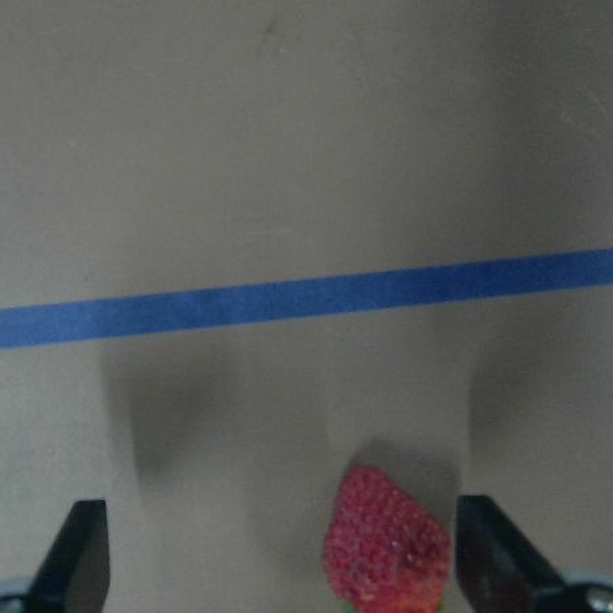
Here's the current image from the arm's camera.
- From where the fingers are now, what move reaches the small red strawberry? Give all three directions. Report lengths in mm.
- Head 25 millimetres right, 2 millimetres down and 11 millimetres back.
